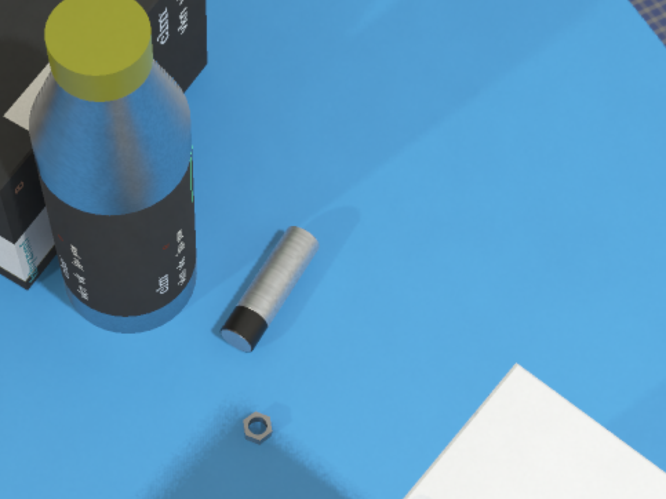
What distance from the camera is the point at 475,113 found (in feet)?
1.86

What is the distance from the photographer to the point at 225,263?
526mm

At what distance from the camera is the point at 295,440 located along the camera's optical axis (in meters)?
0.49

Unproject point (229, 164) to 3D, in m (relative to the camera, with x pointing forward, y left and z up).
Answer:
(0.547, 0.041, 0.034)

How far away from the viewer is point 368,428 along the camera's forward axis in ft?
1.64

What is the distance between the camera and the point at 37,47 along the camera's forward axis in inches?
18.72

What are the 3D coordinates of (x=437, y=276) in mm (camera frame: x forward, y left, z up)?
(530, -40, -10)

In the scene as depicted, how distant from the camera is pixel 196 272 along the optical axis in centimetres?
52.0

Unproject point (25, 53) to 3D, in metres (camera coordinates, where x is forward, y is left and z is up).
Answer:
(0.474, 0.106, 0.068)

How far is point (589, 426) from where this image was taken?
0.32 m

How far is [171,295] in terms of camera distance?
1.629 feet

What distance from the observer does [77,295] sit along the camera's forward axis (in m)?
0.49
